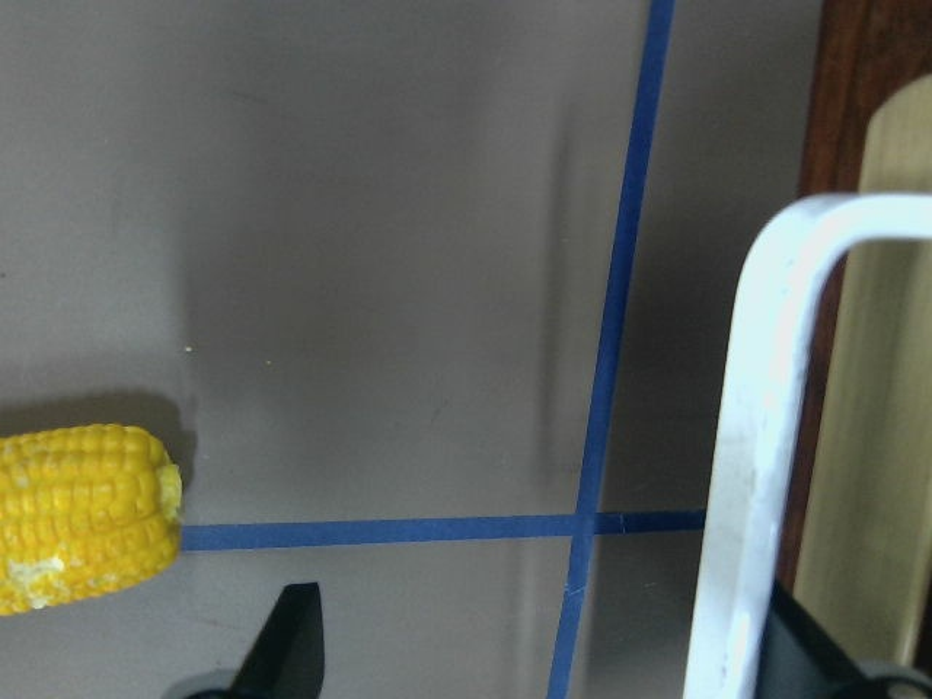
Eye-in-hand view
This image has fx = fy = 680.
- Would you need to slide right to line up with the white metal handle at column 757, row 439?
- yes
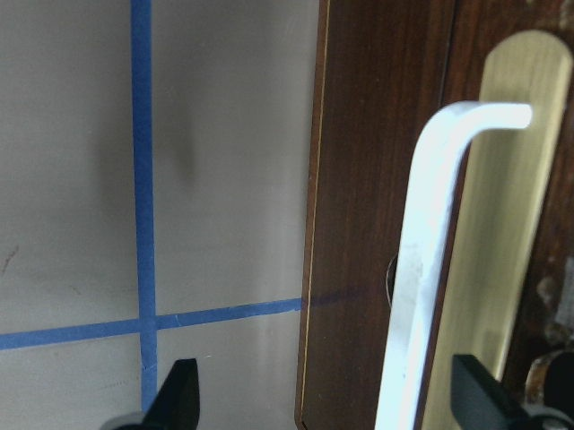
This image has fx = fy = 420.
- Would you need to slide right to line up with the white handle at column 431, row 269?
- yes
